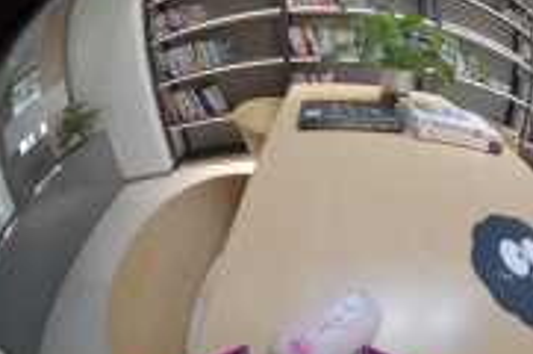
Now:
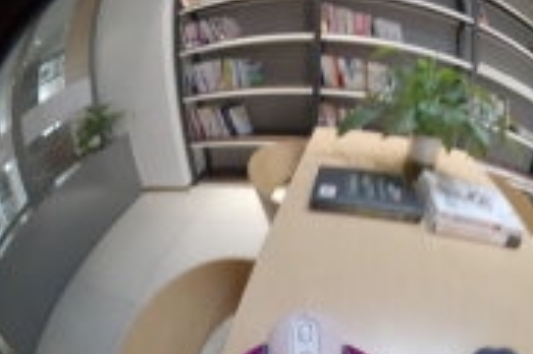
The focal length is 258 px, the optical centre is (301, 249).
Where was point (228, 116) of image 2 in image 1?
[203, 96]
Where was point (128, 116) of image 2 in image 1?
[105, 110]
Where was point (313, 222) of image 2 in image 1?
[303, 139]
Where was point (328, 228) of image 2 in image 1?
[319, 139]
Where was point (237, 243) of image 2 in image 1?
hidden
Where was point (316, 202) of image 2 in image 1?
[304, 120]
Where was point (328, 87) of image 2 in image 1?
[298, 55]
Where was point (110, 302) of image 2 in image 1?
[105, 291]
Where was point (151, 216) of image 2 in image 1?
[137, 204]
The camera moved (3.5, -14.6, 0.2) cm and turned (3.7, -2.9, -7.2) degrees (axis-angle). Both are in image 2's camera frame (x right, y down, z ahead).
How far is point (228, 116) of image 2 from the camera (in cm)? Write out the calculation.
In image 1: (203, 96)
Lens distortion: too large to triangulate
Depth ~ 185.0 cm
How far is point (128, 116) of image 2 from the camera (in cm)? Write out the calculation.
In image 1: (105, 110)
Lens distortion: too large to triangulate
Depth ~ 170.0 cm
